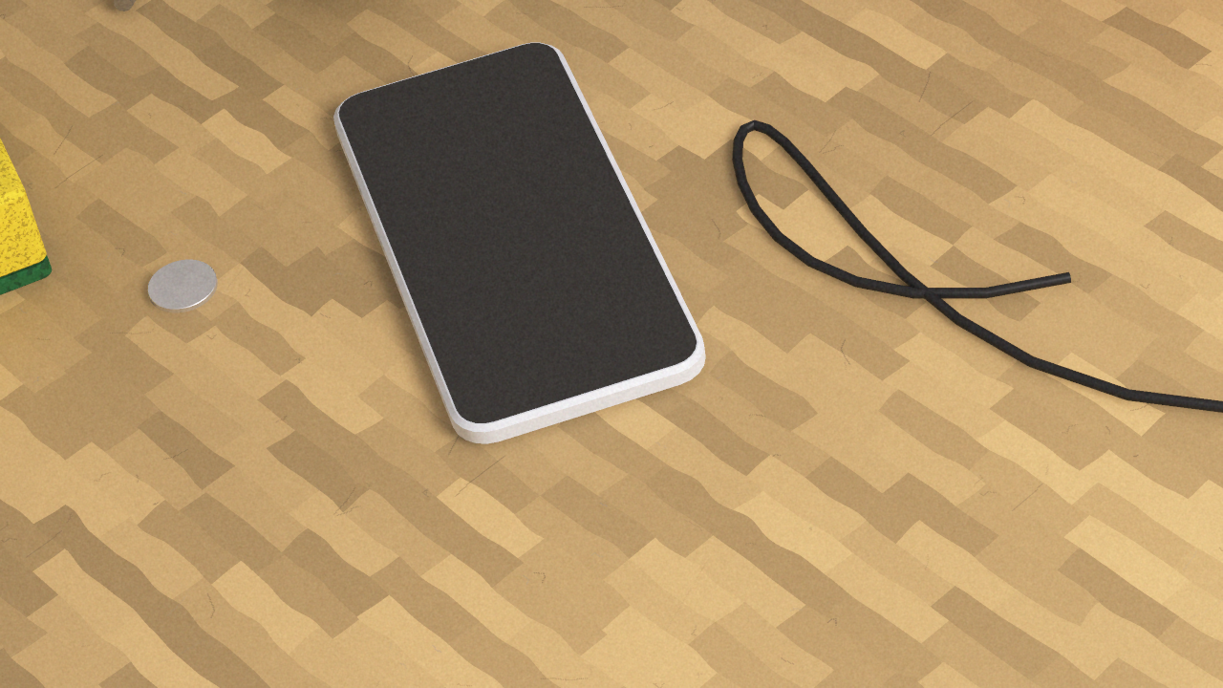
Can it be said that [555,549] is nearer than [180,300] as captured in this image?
Yes

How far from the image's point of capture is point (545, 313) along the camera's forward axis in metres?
0.918

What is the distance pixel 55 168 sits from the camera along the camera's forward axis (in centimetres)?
100.1

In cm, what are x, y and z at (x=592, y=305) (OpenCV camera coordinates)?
(-0.5, -1.1, 91.8)

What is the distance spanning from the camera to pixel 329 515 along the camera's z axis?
884 millimetres

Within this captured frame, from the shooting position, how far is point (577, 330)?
91.2 cm

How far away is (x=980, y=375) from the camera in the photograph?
893mm

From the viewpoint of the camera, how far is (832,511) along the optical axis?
33.99 inches

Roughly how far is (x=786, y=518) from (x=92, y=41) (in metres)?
0.323

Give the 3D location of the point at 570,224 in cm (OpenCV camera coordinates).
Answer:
(-1.2, -3.6, 94.4)

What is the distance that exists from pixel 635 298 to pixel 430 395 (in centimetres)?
6.7

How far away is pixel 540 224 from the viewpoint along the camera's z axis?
0.945m

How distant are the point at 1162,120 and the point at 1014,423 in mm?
133

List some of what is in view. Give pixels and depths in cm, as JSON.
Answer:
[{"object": "phone", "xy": [516, 244], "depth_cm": 94.0}]

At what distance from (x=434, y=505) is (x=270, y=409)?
2.58 inches

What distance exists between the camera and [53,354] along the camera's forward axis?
94.2 cm

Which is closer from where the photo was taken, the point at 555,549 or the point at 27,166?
the point at 555,549
